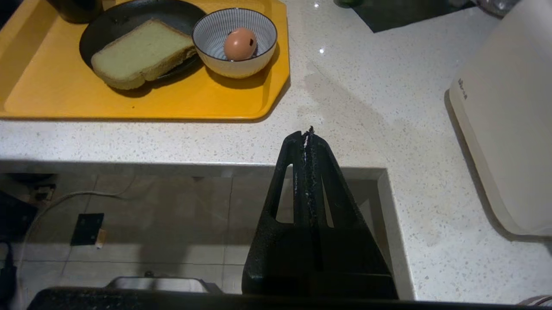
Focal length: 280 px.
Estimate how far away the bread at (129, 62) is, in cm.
39.7
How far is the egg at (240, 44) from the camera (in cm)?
39.4
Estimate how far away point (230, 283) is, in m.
1.06
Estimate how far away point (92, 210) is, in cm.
119.0
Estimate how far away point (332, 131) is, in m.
0.36
